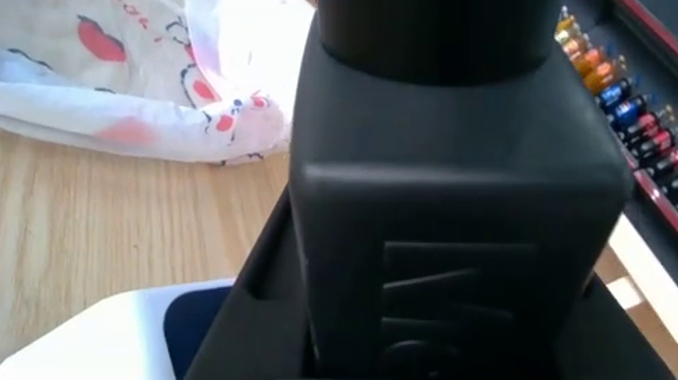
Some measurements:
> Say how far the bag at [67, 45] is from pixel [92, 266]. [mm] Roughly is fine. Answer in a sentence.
Measured point to point, the bag at [67, 45] and pixel [92, 266] are 122 mm apart.
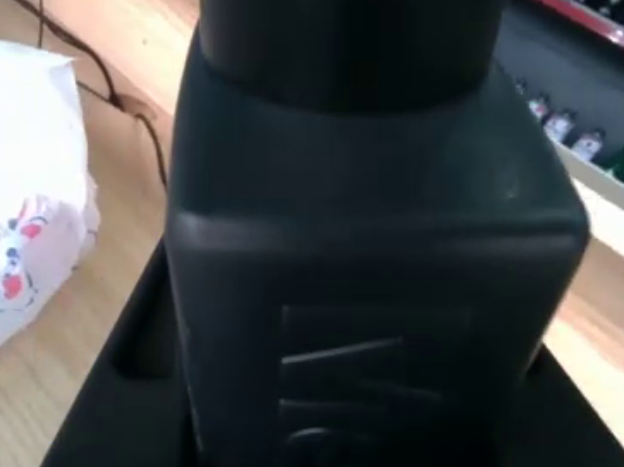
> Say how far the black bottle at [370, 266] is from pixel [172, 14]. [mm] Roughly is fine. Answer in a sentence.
Measured point to point, the black bottle at [370, 266] and pixel [172, 14] are 513 mm apart.
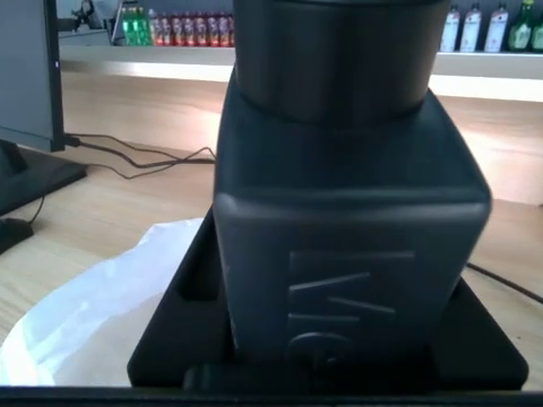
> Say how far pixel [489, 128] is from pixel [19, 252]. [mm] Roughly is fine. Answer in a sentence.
Measured point to point, pixel [489, 128] and pixel [19, 252] are 554 mm apart.
